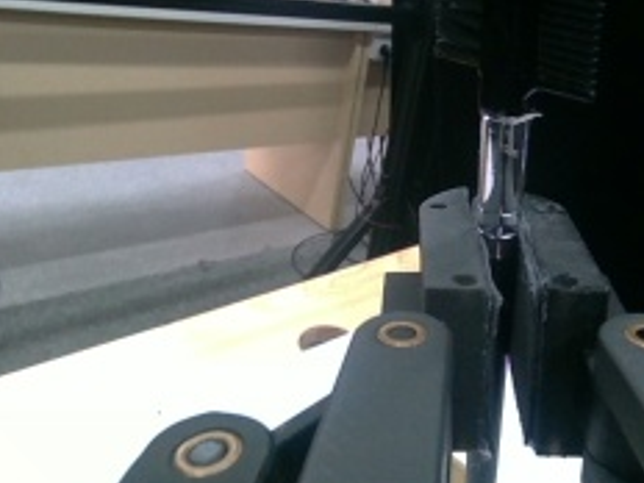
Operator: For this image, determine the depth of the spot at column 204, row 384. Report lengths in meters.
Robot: around 0.43 metres
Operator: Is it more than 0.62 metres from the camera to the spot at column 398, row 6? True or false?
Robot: true
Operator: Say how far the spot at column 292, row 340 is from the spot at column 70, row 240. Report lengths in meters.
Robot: around 1.58 metres
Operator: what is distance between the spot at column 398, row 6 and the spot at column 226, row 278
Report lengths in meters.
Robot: around 0.89 metres
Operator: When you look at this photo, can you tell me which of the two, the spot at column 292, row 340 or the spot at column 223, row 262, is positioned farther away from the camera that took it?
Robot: the spot at column 223, row 262
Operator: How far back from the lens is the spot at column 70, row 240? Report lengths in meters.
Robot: around 1.91 metres
